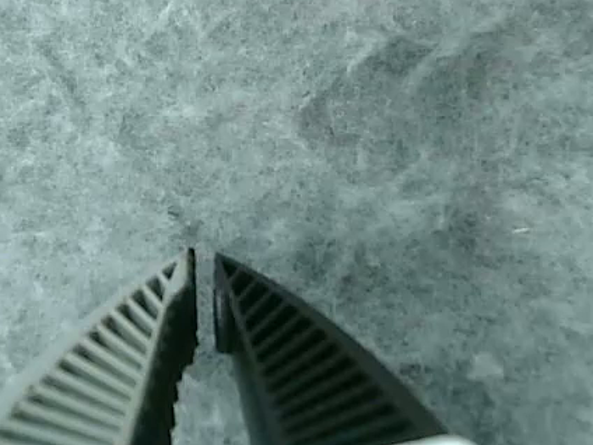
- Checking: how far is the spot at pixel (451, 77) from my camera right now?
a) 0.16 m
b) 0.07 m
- a) 0.16 m
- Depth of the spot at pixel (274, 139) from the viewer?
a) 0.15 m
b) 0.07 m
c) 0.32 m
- a) 0.15 m
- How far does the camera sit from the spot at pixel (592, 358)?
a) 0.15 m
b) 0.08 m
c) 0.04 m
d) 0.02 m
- a) 0.15 m
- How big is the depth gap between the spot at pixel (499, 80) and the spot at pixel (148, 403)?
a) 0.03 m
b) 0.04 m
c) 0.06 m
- c) 0.06 m
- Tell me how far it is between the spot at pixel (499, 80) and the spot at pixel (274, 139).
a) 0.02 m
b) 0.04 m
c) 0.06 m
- c) 0.06 m
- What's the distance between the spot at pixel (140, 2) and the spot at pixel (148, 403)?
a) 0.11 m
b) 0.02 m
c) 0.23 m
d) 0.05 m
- a) 0.11 m
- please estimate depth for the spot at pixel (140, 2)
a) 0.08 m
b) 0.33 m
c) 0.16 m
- c) 0.16 m
